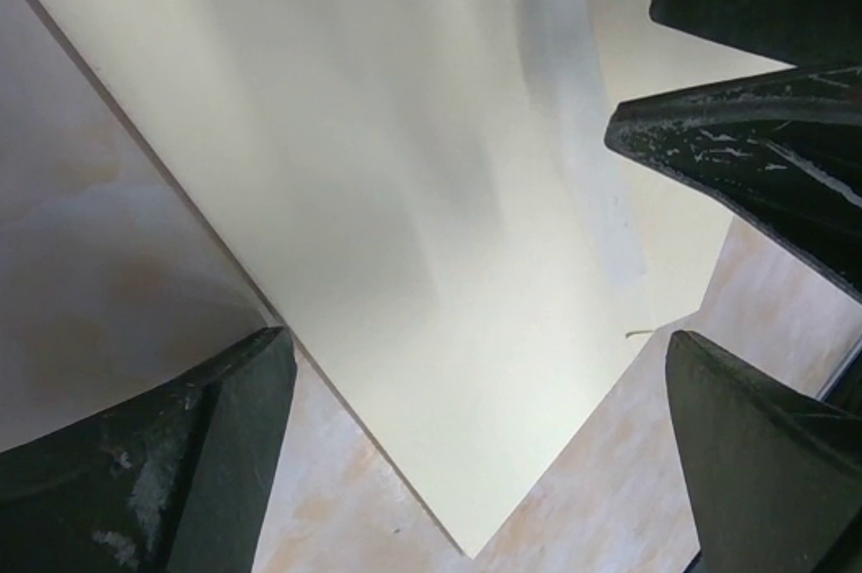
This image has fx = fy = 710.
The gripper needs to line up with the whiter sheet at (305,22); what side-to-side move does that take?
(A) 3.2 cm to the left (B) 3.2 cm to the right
(A) 3.2 cm to the left

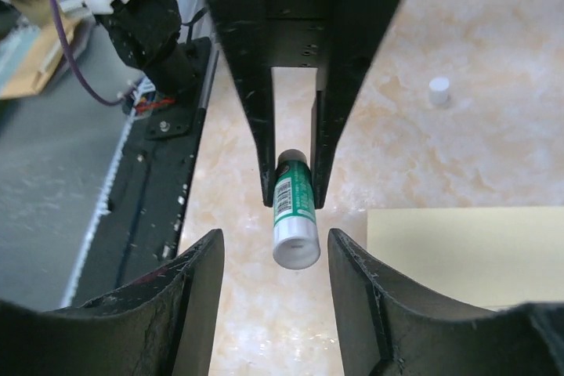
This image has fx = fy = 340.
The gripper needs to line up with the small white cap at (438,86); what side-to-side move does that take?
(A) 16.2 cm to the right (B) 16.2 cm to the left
(A) 16.2 cm to the right

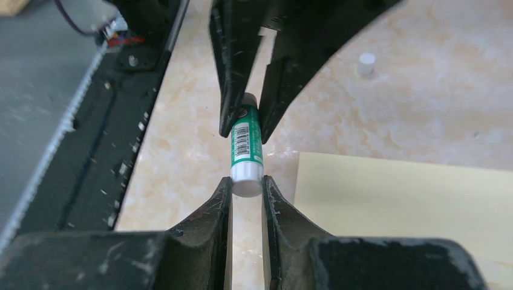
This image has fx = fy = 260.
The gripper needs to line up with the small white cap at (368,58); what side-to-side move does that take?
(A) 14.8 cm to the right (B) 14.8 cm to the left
(A) 14.8 cm to the right

